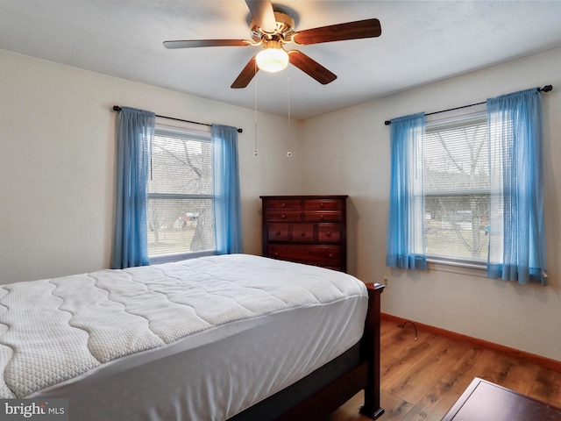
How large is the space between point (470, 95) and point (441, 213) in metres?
1.14

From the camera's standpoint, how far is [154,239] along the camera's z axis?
10.1 feet

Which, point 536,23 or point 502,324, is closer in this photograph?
point 536,23

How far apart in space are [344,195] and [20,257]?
3.18 m

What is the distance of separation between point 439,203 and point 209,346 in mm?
2750

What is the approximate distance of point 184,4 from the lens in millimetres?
1802

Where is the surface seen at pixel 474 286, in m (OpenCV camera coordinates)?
(1.82, 0.71, 2.77)

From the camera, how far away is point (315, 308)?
4.75 ft

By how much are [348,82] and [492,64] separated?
123cm

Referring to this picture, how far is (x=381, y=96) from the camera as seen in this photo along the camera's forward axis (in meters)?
3.36

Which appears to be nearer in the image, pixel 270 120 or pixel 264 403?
pixel 264 403

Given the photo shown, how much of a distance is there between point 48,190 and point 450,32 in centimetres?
336

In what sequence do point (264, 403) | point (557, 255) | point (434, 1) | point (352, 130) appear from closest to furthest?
point (264, 403) < point (434, 1) < point (557, 255) < point (352, 130)

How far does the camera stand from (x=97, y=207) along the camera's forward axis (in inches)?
107

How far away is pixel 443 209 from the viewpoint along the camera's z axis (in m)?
2.97

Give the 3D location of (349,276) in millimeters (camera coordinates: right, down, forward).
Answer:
(425, 408, 1823)

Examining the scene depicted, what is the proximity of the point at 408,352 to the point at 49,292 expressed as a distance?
2.69m

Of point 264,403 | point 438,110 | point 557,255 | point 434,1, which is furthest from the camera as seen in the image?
point 438,110

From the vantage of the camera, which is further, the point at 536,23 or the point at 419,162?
the point at 419,162

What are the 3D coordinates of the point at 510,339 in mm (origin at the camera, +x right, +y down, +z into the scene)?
(1991, 1119, 2557)

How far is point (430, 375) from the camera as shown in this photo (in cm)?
224

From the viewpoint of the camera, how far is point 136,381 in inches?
35.4

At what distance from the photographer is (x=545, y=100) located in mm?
2387
